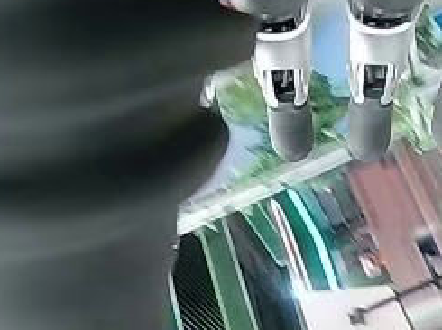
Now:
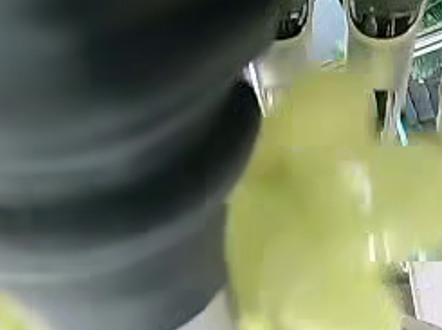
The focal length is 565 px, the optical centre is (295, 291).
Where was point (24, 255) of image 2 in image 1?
moved
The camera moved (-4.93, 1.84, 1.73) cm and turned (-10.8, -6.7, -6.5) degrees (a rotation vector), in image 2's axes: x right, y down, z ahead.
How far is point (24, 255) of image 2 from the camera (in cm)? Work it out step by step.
Same point in image 1: it moved, so can't triangulate
Depth by eye ~ 6.2 cm
